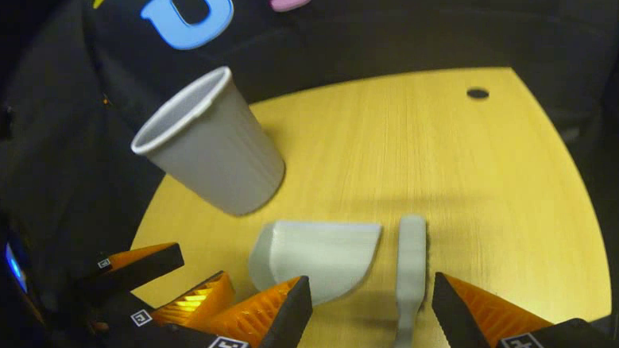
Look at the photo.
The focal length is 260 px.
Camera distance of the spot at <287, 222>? 42.0 centimetres
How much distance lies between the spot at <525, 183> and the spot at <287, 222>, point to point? 39.5 centimetres
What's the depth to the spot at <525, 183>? 28.3 centimetres
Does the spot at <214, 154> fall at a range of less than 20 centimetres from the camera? nope
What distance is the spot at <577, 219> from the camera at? 20.2 centimetres
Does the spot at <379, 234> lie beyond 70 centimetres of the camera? nope
